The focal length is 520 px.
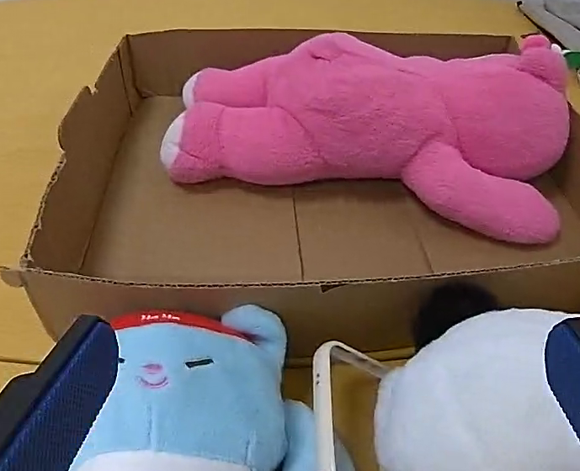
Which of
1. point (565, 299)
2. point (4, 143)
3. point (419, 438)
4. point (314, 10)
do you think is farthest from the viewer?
point (314, 10)

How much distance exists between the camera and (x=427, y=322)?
0.29 metres

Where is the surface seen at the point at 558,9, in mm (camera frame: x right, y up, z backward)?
(510, 420, -820)

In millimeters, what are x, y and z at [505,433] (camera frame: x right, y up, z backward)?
(87, -85, -192)

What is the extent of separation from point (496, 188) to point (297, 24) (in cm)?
48.7

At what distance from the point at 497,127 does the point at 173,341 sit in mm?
311

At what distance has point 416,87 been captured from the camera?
408 mm

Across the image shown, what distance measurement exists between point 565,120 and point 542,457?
33.1 cm

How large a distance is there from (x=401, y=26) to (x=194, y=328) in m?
0.68

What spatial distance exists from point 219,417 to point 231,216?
230 mm

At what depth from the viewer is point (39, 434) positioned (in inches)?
3.08

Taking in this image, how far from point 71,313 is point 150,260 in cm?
11.1

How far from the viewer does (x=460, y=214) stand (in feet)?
1.32

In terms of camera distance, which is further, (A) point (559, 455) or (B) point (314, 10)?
(B) point (314, 10)

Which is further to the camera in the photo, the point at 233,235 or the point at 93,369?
the point at 233,235

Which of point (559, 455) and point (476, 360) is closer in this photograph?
point (559, 455)

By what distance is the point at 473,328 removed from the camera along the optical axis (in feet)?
0.80

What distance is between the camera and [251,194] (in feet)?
1.47

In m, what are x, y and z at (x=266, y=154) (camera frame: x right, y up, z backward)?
(-0.019, 0.066, -0.417)

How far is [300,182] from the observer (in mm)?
437

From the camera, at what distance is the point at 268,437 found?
23.4 cm

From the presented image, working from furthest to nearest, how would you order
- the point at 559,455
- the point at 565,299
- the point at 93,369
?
1. the point at 565,299
2. the point at 559,455
3. the point at 93,369

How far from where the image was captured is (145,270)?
0.39m
